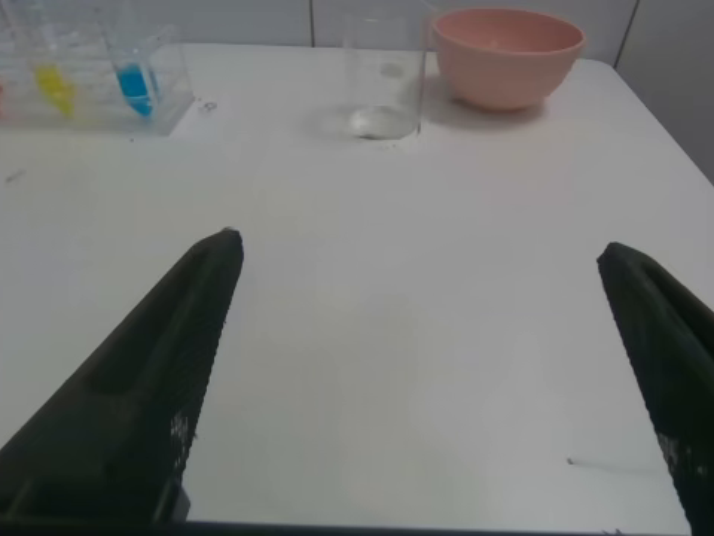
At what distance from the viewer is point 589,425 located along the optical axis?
234mm

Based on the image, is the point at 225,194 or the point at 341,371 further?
the point at 225,194

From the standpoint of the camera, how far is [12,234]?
353mm

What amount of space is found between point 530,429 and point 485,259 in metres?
0.126

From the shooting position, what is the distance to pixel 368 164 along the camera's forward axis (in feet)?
1.373

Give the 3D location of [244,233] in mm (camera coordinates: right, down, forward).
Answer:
(-80, -25, 351)

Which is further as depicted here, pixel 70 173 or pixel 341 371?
pixel 70 173

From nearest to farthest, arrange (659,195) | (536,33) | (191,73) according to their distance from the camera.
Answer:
(659,195), (536,33), (191,73)

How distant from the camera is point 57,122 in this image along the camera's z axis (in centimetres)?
47.1

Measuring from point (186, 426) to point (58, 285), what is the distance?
27.5 centimetres

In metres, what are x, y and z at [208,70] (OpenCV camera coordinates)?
(-0.173, -0.232, 0.579)

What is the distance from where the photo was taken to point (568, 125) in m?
0.474

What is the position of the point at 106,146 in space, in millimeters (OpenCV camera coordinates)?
(-225, -109, 446)

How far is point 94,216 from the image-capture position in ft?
1.208

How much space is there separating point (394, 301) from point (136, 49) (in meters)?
0.321

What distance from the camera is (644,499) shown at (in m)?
0.208

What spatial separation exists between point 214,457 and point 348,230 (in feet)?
0.596

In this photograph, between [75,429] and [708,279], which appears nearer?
[75,429]

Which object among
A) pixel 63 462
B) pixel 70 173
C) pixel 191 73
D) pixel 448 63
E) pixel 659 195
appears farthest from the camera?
pixel 191 73

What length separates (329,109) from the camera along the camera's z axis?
49.9 cm

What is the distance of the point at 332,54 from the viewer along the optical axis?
2.039 feet

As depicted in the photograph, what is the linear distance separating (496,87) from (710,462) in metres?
0.427

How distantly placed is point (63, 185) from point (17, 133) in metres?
0.122
